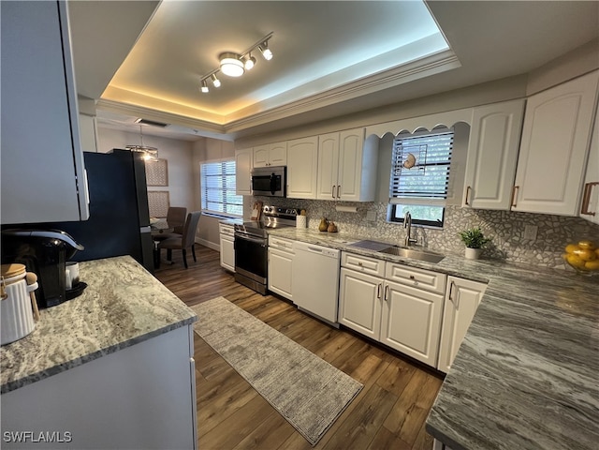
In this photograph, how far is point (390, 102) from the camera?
8.00ft

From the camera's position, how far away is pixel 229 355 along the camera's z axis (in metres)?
2.22

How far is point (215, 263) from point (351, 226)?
9.76 ft

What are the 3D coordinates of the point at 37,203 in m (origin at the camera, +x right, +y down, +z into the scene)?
(-0.80, -0.06, 0.75)

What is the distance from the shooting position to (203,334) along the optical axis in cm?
254

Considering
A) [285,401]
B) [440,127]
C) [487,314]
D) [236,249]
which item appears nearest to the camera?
[487,314]

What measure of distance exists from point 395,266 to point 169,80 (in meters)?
3.08

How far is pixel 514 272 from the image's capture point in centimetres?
183

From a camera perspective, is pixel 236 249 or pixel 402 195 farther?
pixel 236 249

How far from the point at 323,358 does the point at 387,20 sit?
2.71 metres

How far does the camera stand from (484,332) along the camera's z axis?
3.47 ft

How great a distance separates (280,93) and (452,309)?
293cm

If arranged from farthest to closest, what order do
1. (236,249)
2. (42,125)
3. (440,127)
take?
(236,249) > (440,127) > (42,125)

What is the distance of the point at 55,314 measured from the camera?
1076 millimetres

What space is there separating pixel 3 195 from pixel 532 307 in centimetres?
223

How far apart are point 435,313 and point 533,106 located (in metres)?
1.64

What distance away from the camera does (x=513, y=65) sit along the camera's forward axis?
5.46ft

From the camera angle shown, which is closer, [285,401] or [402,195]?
[285,401]

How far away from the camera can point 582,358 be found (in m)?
0.91

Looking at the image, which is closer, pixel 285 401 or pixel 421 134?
pixel 285 401

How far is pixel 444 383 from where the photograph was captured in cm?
77

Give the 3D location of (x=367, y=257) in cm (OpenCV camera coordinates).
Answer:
(65, 31, 235)

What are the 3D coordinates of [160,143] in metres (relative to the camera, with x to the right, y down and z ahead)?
(-3.24, -1.89, 5.74)
